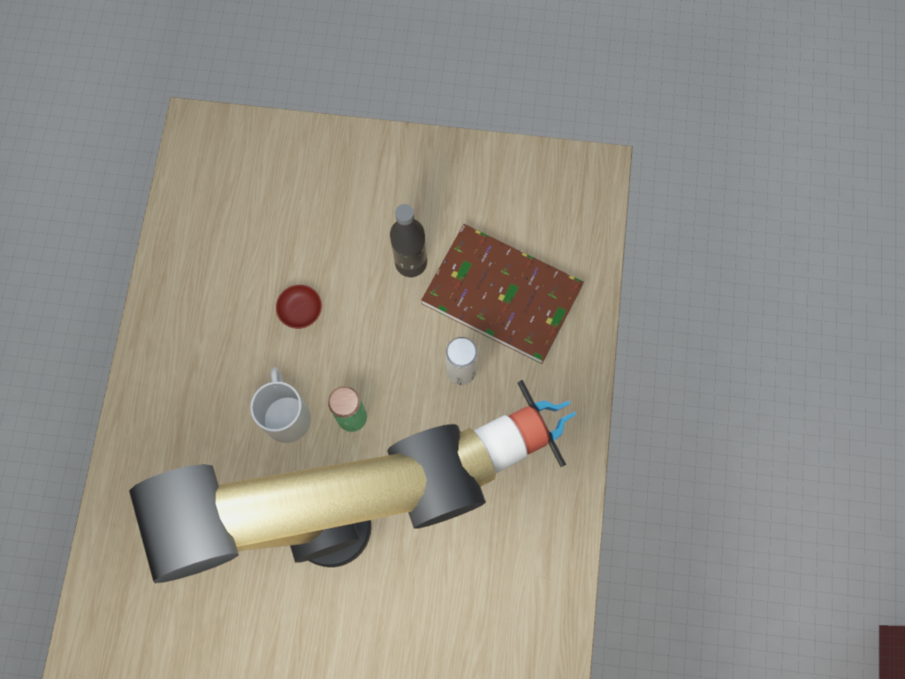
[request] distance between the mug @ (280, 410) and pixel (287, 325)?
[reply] approx. 0.15 m
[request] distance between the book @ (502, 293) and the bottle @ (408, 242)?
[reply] approx. 0.22 m
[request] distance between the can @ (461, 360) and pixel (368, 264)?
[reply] approx. 0.31 m
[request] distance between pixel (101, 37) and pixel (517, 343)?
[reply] approx. 1.70 m
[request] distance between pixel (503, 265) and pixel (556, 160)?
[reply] approx. 0.24 m
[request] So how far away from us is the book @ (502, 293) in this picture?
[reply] approx. 1.78 m
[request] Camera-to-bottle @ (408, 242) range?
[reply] approx. 1.66 m
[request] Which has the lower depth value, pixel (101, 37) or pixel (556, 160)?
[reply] pixel (556, 160)
